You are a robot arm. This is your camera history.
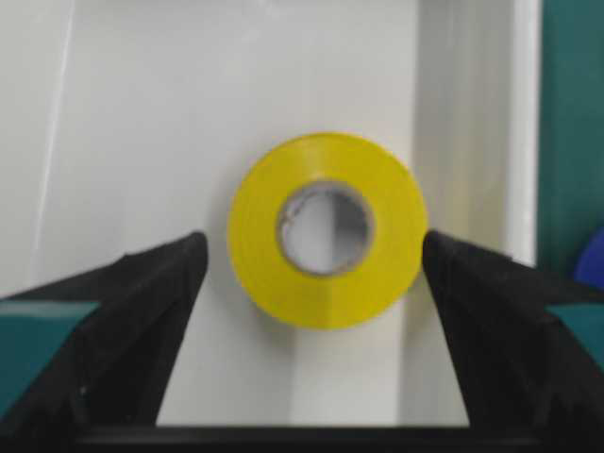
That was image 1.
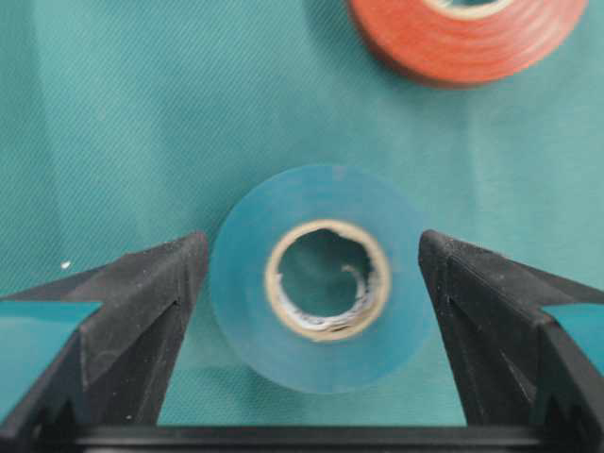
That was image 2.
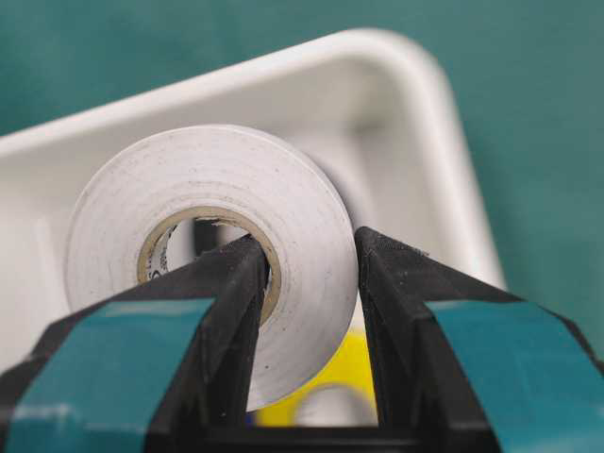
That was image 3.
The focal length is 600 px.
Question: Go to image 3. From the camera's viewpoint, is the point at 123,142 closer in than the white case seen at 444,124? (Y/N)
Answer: N.

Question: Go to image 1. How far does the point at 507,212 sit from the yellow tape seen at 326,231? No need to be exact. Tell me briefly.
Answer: They're about 7 centimetres apart.

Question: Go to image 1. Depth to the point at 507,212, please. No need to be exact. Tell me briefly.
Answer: Estimated at 19 centimetres.

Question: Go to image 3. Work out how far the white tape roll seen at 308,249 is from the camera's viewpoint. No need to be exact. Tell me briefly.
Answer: I'd say 14 centimetres.

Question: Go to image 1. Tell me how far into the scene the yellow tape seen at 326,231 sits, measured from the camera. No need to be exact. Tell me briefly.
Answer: Depth: 23 centimetres.

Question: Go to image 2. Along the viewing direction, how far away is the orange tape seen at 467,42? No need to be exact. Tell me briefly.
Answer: The depth is 18 centimetres.

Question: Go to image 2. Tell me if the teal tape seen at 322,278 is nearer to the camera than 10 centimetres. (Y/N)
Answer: N.

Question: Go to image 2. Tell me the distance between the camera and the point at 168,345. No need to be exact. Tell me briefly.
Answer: Around 14 centimetres.

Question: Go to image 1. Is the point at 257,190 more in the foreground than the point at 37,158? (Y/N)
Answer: Y.

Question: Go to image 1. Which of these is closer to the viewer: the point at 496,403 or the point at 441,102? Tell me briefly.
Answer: The point at 496,403 is nearer.

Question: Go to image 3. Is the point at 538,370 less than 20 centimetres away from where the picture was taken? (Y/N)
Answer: Y.

